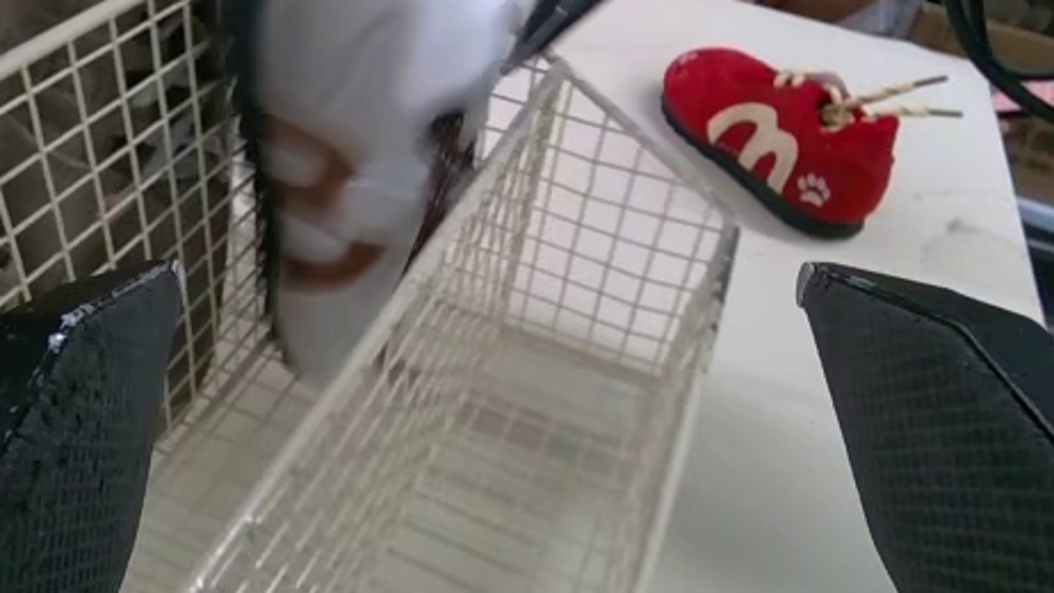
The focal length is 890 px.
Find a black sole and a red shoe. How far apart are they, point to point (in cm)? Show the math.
Black sole: at (801, 222), depth ≈ 46.8 cm
Red shoe: at (801, 144), depth ≈ 46.1 cm
Offset in the image plane ≈ 4.1 cm
Depth offset = 46.8 - 46.1 = 0.7 cm
Straight-line distance = sqrt(offset in the image plane^2 + depth offset^2) = sqrt(4.1^2 + 0.7^2) = 4.2 cm
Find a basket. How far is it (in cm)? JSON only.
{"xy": [391, 566], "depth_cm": 30.0}
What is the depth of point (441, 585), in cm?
29.7
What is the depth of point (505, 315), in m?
0.388
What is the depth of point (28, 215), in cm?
19.7
